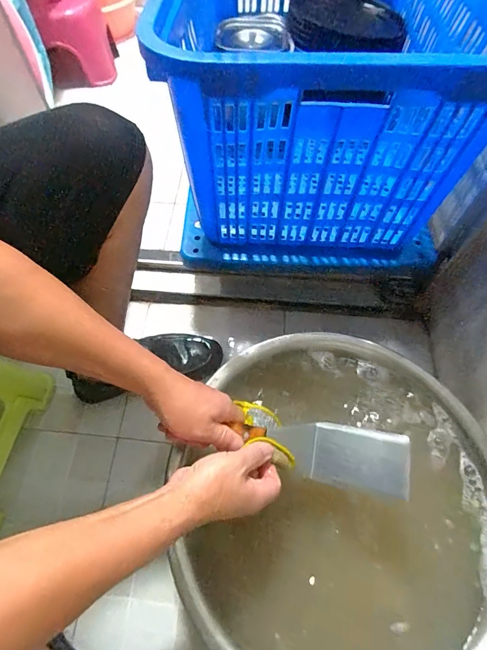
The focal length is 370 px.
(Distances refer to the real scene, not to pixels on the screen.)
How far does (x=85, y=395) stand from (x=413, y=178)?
66.7 centimetres

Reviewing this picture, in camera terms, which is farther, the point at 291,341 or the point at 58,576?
the point at 291,341

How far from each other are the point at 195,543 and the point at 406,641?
27.4 cm

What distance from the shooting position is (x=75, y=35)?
106.6 centimetres

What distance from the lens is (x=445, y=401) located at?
0.592 m

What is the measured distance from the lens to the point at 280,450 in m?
0.477

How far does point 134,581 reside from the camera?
1.994 feet

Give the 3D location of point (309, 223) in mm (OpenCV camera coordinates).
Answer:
(109, -175, 612)

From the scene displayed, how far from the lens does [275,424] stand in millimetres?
517

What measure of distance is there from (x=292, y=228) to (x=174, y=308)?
32.5 cm

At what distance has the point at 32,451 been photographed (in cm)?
67.5

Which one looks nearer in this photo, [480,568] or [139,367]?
[139,367]

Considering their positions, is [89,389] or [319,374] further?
[89,389]

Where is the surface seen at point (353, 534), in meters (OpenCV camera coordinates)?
(0.146, 0.278, 0.537)

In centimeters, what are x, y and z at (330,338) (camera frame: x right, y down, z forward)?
(14.4, 1.7, 63.6)

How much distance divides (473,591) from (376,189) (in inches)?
21.19

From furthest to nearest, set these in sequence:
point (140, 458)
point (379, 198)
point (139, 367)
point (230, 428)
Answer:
1. point (140, 458)
2. point (379, 198)
3. point (230, 428)
4. point (139, 367)

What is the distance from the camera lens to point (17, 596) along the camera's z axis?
0.952 ft

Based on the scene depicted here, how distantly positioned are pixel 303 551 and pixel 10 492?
478 millimetres

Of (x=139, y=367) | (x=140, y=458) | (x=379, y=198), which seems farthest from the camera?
(x=140, y=458)

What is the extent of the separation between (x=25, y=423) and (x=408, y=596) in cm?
65.6

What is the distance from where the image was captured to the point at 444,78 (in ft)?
1.178

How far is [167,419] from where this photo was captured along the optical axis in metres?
0.427
